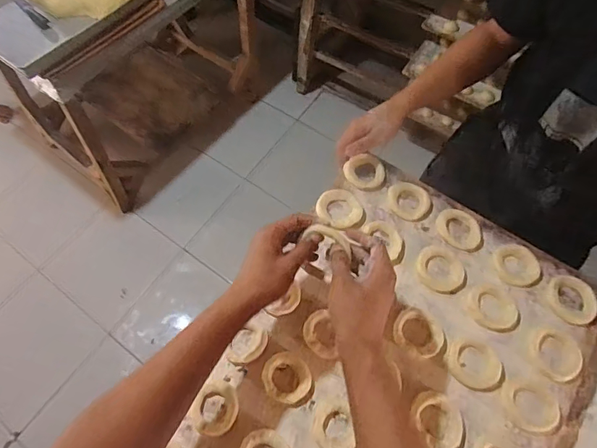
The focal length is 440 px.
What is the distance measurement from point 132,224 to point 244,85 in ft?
2.730

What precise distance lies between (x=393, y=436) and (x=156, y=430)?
0.747 ft

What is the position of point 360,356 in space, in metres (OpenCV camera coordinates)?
(0.061, 0.135, 0.481)

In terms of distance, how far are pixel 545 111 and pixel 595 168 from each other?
0.399ft

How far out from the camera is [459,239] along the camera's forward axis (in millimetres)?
719

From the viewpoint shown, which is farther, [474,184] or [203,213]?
[203,213]

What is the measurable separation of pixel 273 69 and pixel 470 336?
5.564ft

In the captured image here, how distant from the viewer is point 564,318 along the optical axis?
68.6 cm

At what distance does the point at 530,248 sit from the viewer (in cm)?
72.9

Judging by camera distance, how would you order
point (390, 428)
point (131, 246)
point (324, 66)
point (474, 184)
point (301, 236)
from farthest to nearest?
point (324, 66) → point (131, 246) → point (474, 184) → point (301, 236) → point (390, 428)

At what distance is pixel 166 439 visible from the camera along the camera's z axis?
0.464 meters

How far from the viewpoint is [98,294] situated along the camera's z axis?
1.559 meters

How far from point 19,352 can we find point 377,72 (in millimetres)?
1834

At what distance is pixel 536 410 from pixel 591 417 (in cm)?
11.5

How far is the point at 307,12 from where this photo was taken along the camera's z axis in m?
1.672

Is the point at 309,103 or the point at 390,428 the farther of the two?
the point at 309,103

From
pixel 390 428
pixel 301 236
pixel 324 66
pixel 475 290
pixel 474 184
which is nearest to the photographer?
pixel 390 428

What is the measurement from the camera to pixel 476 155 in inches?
37.22

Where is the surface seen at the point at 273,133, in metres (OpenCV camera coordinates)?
(-0.122, -0.431, 2.030)

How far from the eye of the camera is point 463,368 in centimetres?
64.1

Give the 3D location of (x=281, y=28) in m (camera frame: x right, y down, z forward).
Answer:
(-0.083, -0.896, 1.926)

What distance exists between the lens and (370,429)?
44.4 cm

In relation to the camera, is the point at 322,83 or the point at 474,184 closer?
the point at 474,184
